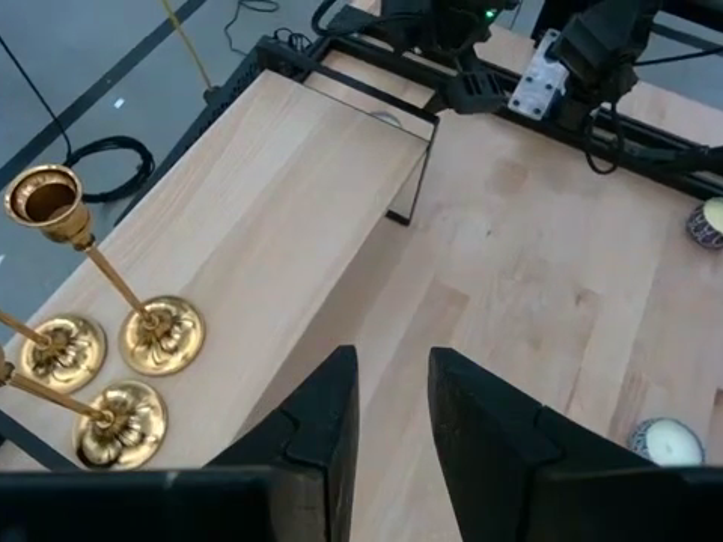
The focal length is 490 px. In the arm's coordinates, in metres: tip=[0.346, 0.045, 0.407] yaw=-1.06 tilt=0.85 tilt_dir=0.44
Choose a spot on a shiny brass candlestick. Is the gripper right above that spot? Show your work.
Shiny brass candlestick: at (161, 331)
Going straight down, the gripper lands at: (324, 499)
Error right in the picture: about -0.132 m
Error up in the picture: about 0.106 m
Picture right, in the arm's axes = (cos(yaw), sin(yaw)) = (cos(-1.06), sin(-1.06)) = (0.489, -0.872)
Picture up, in the arm's axes = (-sin(yaw), cos(yaw)) = (0.872, 0.489)
Move = error right * picture right + error up * picture up = -0.132 * (0.489, -0.872) + 0.106 * (0.872, 0.489) = (0.028, 0.167) m
Goal = tip + move = (0.346, 0.045) + (0.028, 0.167) = (0.374, 0.212) m
Distance to move = sqrt(0.028^2 + 0.167^2) = 0.169 m
Lined up (within 0.02 m)? 0.169 >= 0.02, so no
